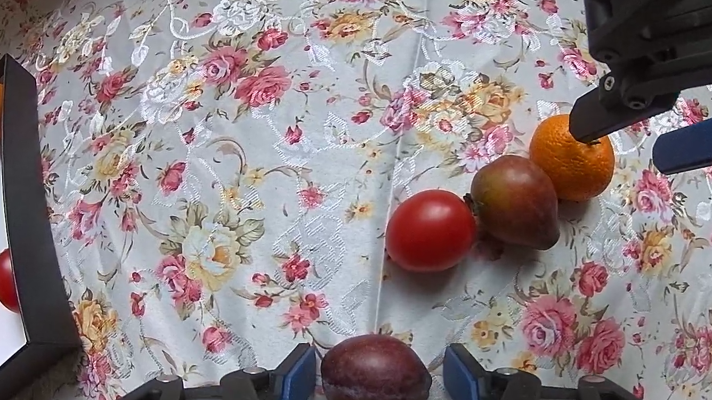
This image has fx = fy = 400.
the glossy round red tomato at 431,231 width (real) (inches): 1.3
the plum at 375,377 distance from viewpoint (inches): 5.4
